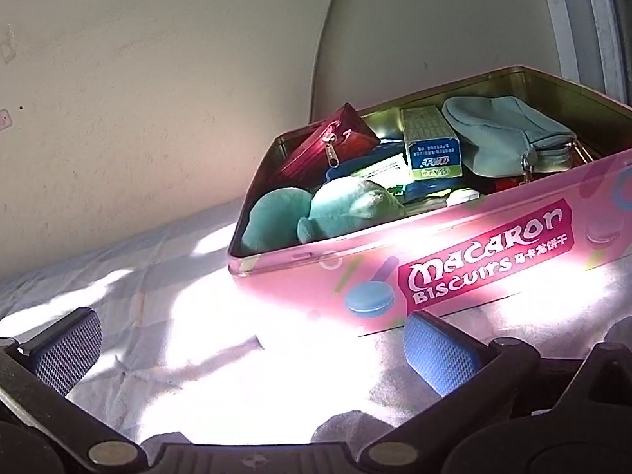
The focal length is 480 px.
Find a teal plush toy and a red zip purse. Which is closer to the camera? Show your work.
Teal plush toy: pixel (275, 217), depth ≈ 32.5 cm
Red zip purse: pixel (343, 136), depth ≈ 42.0 cm
Depths: 32.5 < 42.0
Closer to the camera: teal plush toy
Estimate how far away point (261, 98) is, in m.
0.573
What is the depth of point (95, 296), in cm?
48.0
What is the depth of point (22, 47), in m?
0.537
